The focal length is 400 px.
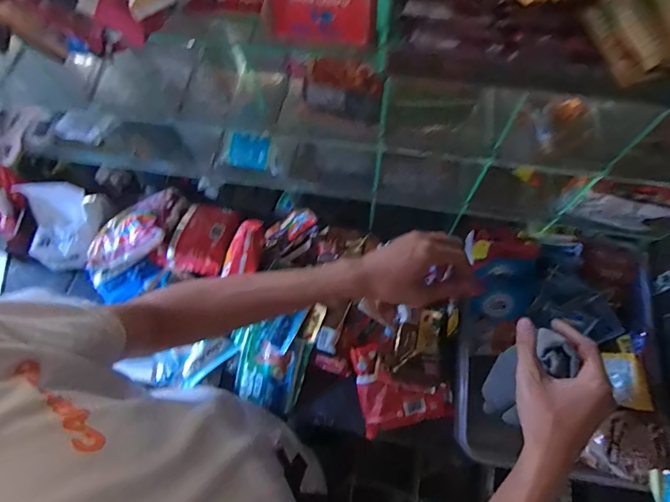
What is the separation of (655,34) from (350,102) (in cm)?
36.7

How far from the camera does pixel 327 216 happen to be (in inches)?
28.47

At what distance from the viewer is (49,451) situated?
227 mm

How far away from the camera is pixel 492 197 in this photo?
0.811m

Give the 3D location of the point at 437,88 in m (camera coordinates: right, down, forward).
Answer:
(0.144, -0.229, 0.564)

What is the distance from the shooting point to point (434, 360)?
56.7cm

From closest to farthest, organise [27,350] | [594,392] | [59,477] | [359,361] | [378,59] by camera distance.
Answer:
1. [59,477]
2. [27,350]
3. [378,59]
4. [594,392]
5. [359,361]

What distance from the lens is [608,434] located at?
537 mm

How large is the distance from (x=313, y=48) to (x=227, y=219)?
36.8 centimetres

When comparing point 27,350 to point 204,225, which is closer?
point 27,350

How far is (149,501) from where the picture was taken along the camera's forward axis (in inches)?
9.79

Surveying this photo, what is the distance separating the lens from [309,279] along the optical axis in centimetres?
47.1

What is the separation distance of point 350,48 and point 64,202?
53.0 centimetres

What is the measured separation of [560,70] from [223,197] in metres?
0.529

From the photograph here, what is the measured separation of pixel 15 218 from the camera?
642 mm

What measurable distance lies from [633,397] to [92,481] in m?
0.610

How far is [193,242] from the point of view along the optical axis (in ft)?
2.078

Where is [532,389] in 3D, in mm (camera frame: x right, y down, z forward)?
(197, 138, 399)

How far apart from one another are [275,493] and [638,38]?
48.8 centimetres

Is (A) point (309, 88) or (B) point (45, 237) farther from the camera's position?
(B) point (45, 237)

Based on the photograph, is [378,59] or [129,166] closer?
[378,59]

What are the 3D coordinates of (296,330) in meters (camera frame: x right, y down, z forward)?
(-0.055, 0.114, 0.579)

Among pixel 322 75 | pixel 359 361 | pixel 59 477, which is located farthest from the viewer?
pixel 359 361
